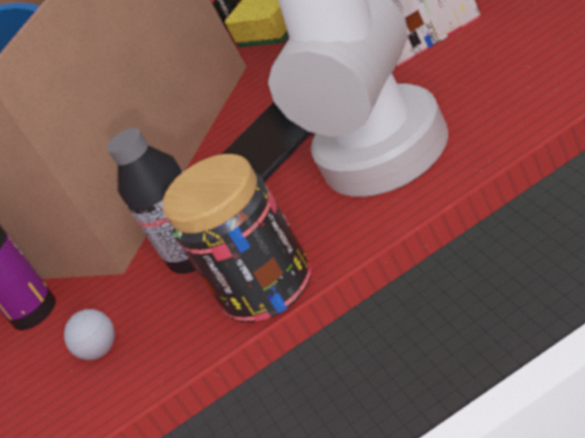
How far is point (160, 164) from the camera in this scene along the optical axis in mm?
870

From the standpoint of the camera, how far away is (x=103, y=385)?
85.3cm

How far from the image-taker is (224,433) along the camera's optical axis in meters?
1.828

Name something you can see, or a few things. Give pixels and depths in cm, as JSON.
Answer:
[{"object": "jar", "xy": [236, 237], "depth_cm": 77.7}, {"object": "ball", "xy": [88, 334], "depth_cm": 85.6}]

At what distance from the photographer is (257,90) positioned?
110.2 cm

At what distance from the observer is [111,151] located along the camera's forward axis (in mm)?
860

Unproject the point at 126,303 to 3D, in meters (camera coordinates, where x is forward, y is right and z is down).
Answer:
(0.922, -0.139, 0.071)

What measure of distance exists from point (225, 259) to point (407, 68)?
0.318 m

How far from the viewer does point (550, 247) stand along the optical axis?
72.16 inches

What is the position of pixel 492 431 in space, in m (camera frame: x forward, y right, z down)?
(0.521, 0.092, 0.098)

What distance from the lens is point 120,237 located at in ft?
3.139

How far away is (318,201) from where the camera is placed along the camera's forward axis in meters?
0.914
